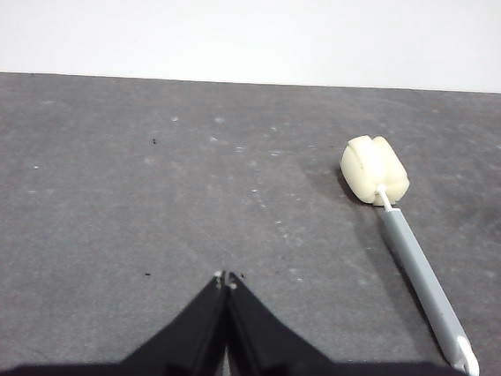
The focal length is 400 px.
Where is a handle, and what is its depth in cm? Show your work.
Pixel: (449, 332)
Opposite edges: (420, 300), (442, 289)
Size in pixels = sqrt((442 - 420)^2 + (300 - 289)^2) = 25 px
Physical size: about 1.7 cm
Distance from the camera = focal length * physical size / size in pixels = 400 * 1.7 / 25 = 27.2 cm
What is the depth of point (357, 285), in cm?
31.4
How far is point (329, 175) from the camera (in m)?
0.470
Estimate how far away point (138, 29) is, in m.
0.674
